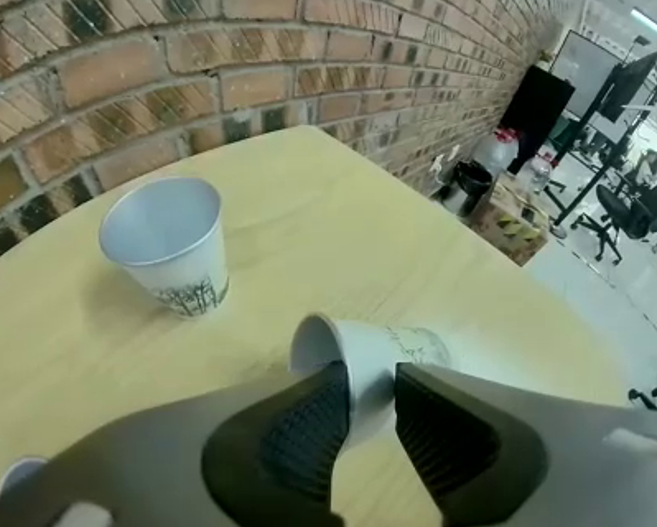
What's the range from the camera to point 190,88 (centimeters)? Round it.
25 centimeters
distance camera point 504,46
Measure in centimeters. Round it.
73 centimeters
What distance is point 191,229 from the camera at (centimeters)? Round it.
17 centimeters
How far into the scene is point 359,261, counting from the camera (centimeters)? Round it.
24 centimeters
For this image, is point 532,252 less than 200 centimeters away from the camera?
yes
